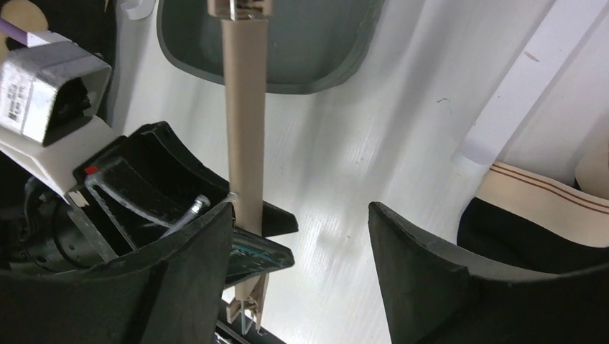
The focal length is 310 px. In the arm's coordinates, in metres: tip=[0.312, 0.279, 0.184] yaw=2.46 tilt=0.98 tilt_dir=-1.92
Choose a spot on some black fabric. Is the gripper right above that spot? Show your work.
Black fabric: at (500, 236)
Going straight down, the gripper lands at: (378, 192)
Offset right in the picture: about 0.100 m
Offset up in the picture: about -0.032 m
Picture right, in the arm's axes = (cos(yaw), sin(yaw)) = (cos(2.46), sin(2.46)) = (-0.777, 0.630)
Picture up, in the arm's axes = (-sin(yaw), cos(yaw)) = (-0.630, -0.777)
Move = offset right * picture right + offset up * picture up = 0.100 * (-0.777, 0.630) + (-0.032) * (-0.630, -0.777) = (-0.058, 0.088) m
Target = tip + move = (0.312, 0.279) + (-0.058, 0.088) = (0.254, 0.367) m
Distance to move = sqrt((-0.058)^2 + 0.088^2) = 0.105 m
Lined up (within 0.02 m)? 0.105 >= 0.02, so no
